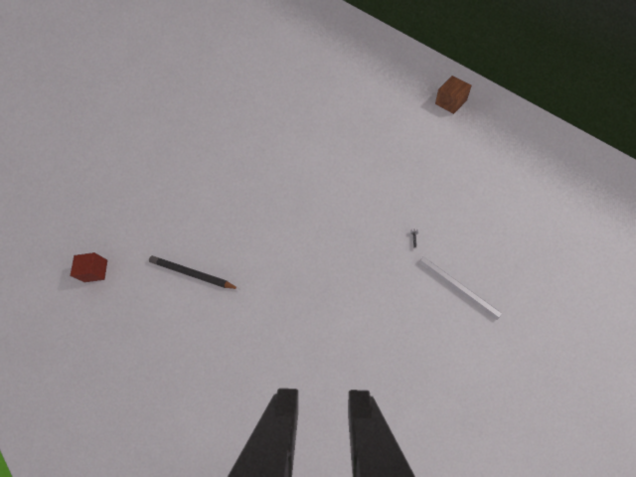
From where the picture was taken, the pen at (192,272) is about 35.2 cm away.
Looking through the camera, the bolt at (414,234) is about 34.3 cm away.
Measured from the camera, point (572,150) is 36.3 cm away.
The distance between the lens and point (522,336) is 30.2 cm.
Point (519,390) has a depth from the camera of 28.7 cm.
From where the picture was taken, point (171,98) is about 45.7 cm away.
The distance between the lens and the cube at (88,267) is 35.2 cm.
